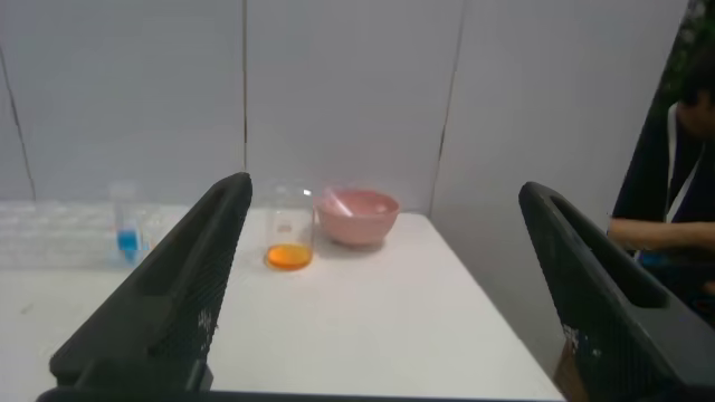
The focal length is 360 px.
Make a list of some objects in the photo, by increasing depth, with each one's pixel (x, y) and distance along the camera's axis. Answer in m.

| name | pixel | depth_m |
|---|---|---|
| pink bowl | [351, 217] | 0.570 |
| glass beaker | [289, 217] | 0.573 |
| clear plastic bottle | [123, 194] | 0.717 |

